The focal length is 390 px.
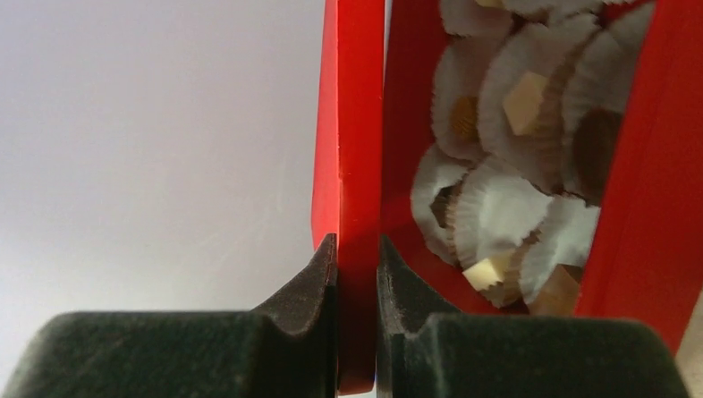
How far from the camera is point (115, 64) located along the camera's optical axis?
0.364 meters

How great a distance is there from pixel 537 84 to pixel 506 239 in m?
0.093

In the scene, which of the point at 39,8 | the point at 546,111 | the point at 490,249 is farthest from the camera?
the point at 39,8

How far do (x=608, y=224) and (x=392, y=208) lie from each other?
208 millimetres

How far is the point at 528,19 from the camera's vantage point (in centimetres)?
22.0

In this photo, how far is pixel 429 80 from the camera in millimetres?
301

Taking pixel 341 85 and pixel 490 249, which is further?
pixel 490 249

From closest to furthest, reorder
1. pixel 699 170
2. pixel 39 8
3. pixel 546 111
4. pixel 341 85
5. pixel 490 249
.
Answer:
pixel 341 85 < pixel 699 170 < pixel 546 111 < pixel 490 249 < pixel 39 8

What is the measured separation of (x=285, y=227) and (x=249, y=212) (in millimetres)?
41

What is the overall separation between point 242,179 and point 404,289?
33.9cm

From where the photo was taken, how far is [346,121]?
9.7 centimetres

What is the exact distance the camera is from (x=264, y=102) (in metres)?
0.408

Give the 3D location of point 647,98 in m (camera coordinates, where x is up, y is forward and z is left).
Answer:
(0.030, 0.113, -0.089)

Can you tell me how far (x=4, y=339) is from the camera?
1.121 feet

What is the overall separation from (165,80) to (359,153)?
13.67 inches

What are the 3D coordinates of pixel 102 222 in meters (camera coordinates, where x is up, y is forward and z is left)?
(-0.022, 0.364, 0.231)

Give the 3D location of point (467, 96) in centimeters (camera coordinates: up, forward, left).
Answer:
(7.2, 27.0, -8.1)

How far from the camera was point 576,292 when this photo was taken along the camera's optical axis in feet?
0.601

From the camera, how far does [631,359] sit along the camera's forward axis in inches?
1.21

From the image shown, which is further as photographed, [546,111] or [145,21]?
[145,21]

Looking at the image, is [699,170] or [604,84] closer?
[699,170]

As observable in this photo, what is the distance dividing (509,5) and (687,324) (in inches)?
7.48

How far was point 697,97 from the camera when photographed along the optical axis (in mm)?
117
